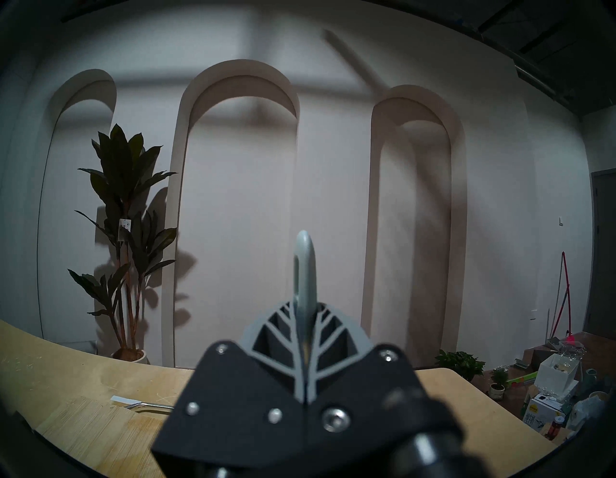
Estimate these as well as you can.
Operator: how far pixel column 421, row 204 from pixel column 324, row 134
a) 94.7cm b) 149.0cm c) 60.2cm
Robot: a)
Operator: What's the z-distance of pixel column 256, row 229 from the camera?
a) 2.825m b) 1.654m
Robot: b)
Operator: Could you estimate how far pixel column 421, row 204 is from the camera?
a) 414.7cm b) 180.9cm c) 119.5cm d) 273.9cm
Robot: b)
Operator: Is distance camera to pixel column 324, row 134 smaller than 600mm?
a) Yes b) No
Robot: b)
